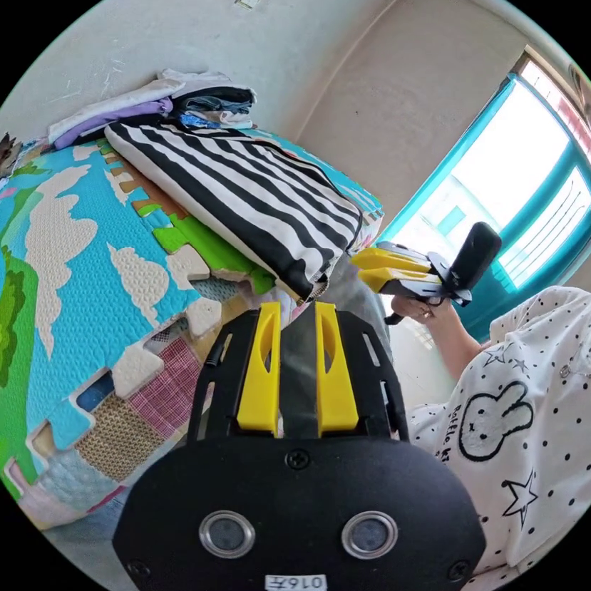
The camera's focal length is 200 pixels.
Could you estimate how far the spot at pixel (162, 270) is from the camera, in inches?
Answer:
7.7in
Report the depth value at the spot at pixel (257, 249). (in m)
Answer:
0.243m
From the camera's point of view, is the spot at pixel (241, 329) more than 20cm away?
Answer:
nope
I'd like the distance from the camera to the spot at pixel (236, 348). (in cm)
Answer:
8.7cm
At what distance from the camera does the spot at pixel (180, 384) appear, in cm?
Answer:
18.6cm
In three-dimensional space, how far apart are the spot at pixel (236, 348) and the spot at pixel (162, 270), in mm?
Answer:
172mm
